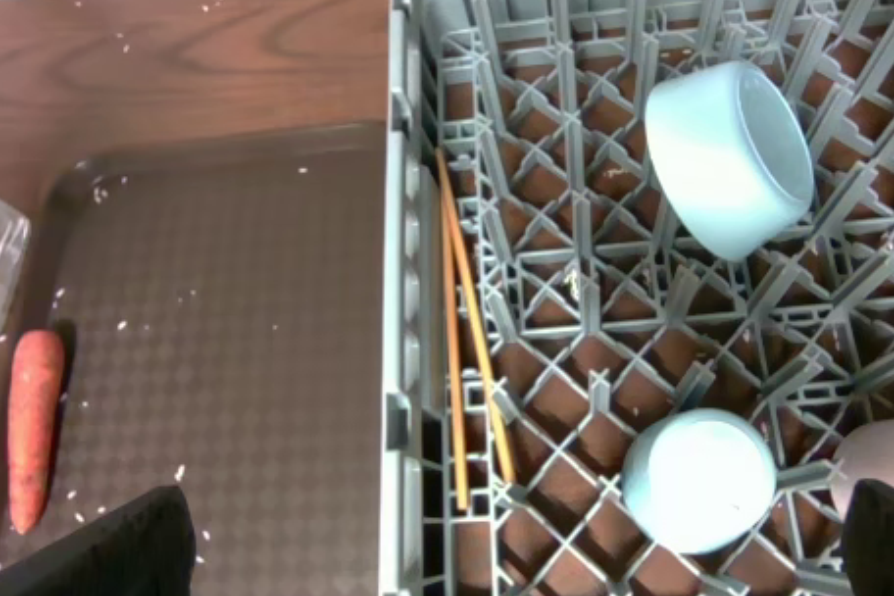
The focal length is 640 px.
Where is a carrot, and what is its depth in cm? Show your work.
Position in the image: (40, 349)
Endpoints: (16, 530), (42, 329)
Span in pixels = sqrt((42 - 16)^2 + (530 - 329)^2) = 203 px
Actual span: about 13.4 cm
Depth = focal length * actual span / span in pixels = 640 * 13.4 / 203 = 42.2 cm
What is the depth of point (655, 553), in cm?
36.7
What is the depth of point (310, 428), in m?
0.424
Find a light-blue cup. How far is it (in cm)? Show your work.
Position in the image: (696, 473)
Endpoints: (665, 420), (732, 540)
Span in pixels = sqrt((732 - 665)^2 + (540 - 420)^2) = 137 px
Actual span: about 5.9 cm
Depth = focal length * actual span / span in pixels = 640 * 5.9 / 137 = 27.6 cm
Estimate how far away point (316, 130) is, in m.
0.504
